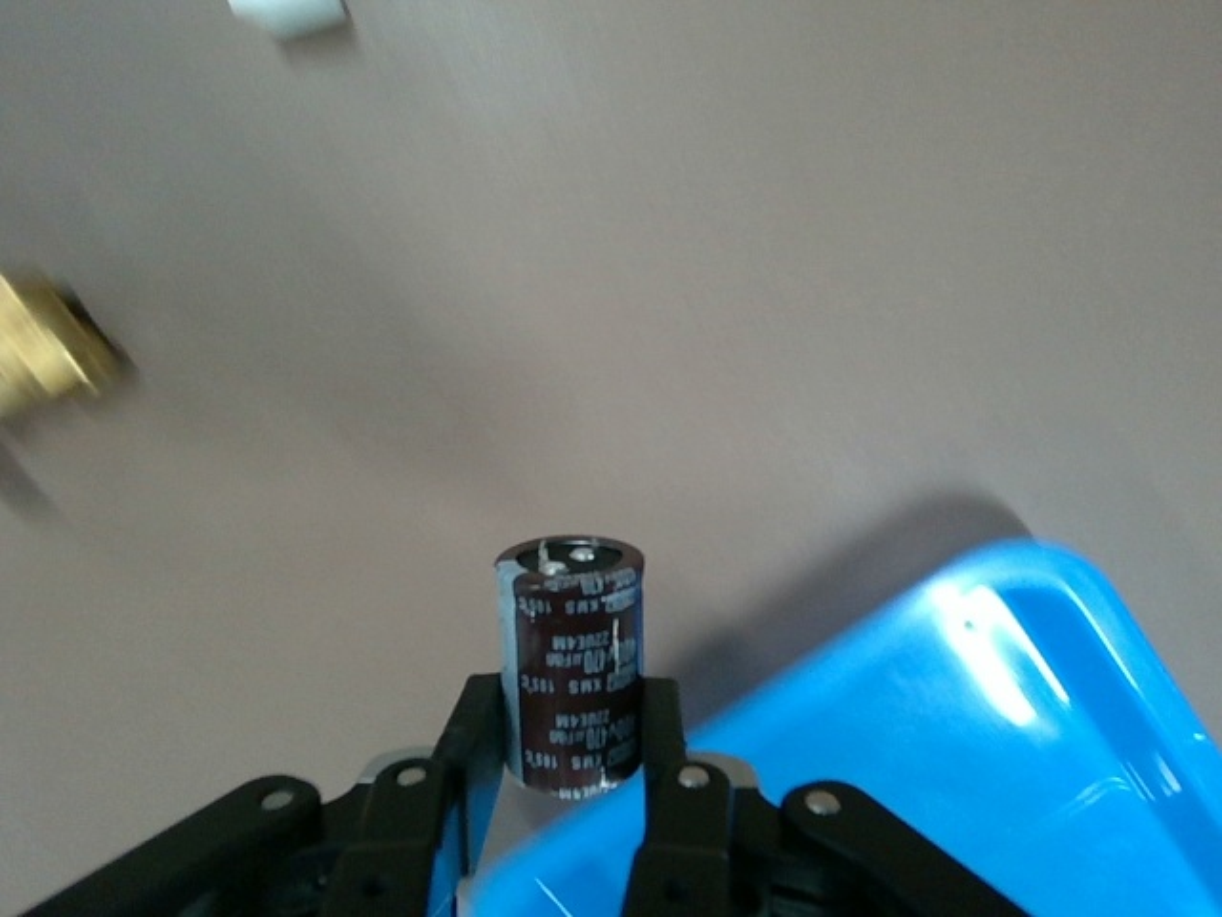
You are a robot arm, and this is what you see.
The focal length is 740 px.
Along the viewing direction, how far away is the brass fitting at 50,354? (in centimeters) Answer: 23.2 cm.
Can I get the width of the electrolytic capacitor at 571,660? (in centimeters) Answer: Probably around 2.8 cm.
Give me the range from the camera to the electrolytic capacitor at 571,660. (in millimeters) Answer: Maybe 142 mm.
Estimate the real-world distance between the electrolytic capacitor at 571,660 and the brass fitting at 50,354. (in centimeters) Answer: Approximately 20.6 cm.
